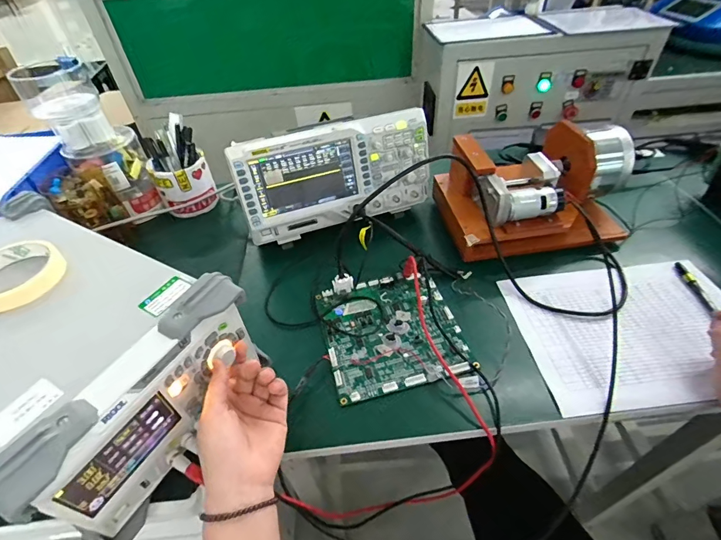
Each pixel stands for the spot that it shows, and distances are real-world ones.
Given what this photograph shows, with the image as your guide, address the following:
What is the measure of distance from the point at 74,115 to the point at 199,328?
51.5cm

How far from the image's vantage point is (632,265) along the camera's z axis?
572mm

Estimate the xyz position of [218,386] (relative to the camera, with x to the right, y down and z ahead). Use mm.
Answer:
(-136, 112, 365)

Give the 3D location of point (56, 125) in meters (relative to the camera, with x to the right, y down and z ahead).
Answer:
(-0.495, -0.235, 0.618)

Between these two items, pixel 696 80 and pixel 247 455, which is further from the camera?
pixel 696 80

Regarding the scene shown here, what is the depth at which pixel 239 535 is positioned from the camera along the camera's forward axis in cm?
31.3

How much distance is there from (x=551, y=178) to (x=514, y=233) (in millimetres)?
104

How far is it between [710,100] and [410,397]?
1.461 m

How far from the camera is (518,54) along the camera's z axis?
1.134 meters

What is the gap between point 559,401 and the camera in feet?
1.426

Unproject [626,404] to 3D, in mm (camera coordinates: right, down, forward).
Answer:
(295, 149, 421)

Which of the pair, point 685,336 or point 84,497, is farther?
point 685,336

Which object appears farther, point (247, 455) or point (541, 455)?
point (541, 455)

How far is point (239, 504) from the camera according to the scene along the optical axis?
12.55 inches

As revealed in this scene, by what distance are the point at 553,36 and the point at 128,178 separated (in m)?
1.087

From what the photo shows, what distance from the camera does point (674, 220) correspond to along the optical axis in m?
0.628

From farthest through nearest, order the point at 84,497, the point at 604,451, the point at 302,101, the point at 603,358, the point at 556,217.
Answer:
the point at 302,101
the point at 604,451
the point at 556,217
the point at 603,358
the point at 84,497

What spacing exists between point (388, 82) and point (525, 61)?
18.42 inches

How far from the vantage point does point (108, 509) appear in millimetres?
343

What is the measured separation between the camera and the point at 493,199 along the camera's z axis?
55.4 cm

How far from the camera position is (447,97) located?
1.137 meters

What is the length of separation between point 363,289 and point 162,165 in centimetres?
47.4

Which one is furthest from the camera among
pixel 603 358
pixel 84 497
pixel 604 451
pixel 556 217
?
pixel 604 451
